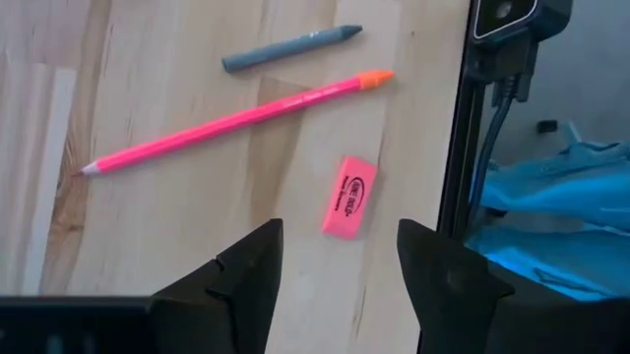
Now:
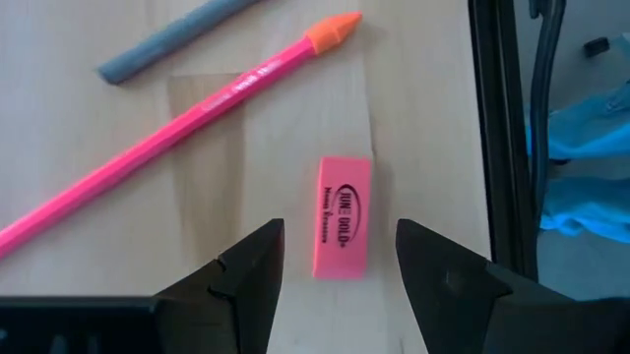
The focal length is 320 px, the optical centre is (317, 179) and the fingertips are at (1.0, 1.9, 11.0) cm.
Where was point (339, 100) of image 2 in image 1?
[366, 122]
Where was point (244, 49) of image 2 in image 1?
[313, 73]
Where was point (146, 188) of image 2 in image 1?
[228, 146]
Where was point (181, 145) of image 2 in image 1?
[259, 124]
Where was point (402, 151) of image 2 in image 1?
[396, 166]
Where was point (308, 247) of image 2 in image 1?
[325, 210]
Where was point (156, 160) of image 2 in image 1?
[240, 130]
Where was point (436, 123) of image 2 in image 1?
[421, 153]
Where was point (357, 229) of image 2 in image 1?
[358, 207]
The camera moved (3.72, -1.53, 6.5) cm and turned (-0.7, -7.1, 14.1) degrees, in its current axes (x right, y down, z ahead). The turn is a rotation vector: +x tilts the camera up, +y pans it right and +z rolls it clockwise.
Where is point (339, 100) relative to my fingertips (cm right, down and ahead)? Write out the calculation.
Same point in image 1: (366, 122)
Lens distortion: small
With the camera's turn undone = (366, 122) rotated by (0.7, 7.1, -14.1) degrees = (391, 101)
Parallax in x = 391 - 339 = 52 px
Pixels from centre = 391 - 317 = 74 px
Depth = (focal length · move right - pixels from centre · move ahead) / parallax = (320 · 3.72 - 74 · 6.5) / 52 = (1190.4 - 481) / 52 = 709.4 / 52 = 13.6 cm
Right of the camera = (x - centre x) · depth / focal length = (339 - 317) · 13.6 / 320 = 0.9 cm
Down from the camera = (y - centre y) · depth / focal length = (100 - 179) · 13.6 / 320 = -3.4 cm
Offset = (right, down, depth) - fingertips = (0.9, -3.4, 13.6) - (1.0, 1.9, 11.0) = (-0.1, -5.3, 2.6) cm
Would the fingertips close on that exact spot? no
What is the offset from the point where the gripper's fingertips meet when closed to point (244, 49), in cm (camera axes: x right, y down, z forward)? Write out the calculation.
Same point in image 1: (313, 73)
Lens distortion: small
With the camera's turn undone = (313, 73) rotated by (0.7, 7.1, -14.1) degrees = (326, 68)
Parallax in x = 326 - 244 = 82 px
Pixels from centre = 326 - 317 = 9 px
Depth = (focal length · move right - pixels from centre · move ahead) / parallax = (320 · 3.72 - 9 · 6.5) / 82 = (1190.4 - 58.5) / 82 = 1131.9 / 82 = 13.8 cm
Right of the camera = (x - centre x) · depth / focal length = (244 - 317) · 13.8 / 320 = -3.1 cm
Down from the camera = (y - centre y) · depth / focal length = (49 - 179) · 13.8 / 320 = -5.6 cm
Offset = (right, down, depth) - fingertips = (-3.1, -5.6, 13.8) - (1.0, 1.9, 11.0) = (-4.1, -7.5, 2.8) cm
Would the fingertips close on that exact spot? no
